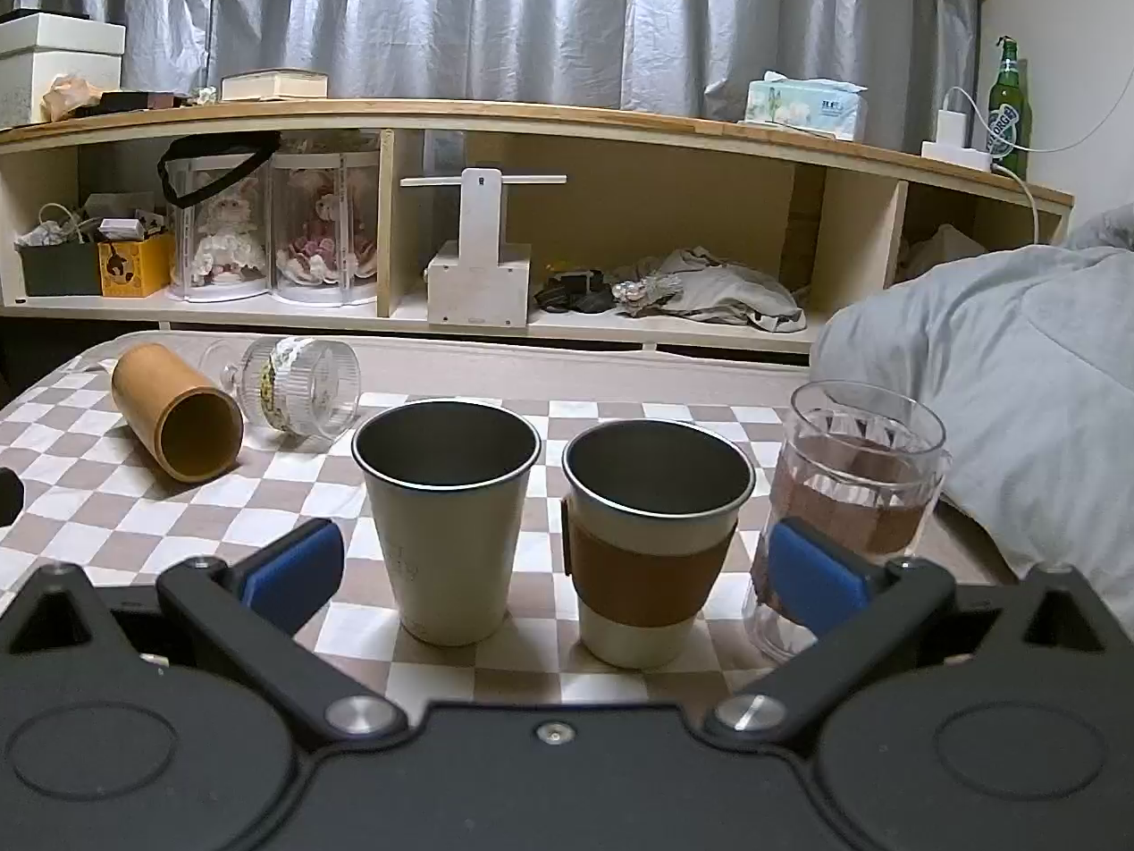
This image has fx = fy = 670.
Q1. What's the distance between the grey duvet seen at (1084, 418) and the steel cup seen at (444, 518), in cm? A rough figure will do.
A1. The distance is about 50 centimetres.

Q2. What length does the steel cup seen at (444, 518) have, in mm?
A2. 116 millimetres end to end.

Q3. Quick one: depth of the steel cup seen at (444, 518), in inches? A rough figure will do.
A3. That's 10 inches.

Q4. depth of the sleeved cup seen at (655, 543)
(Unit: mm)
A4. It's 253 millimetres away.

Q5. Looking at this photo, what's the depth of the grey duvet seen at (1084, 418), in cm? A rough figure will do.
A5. Depth: 42 centimetres.

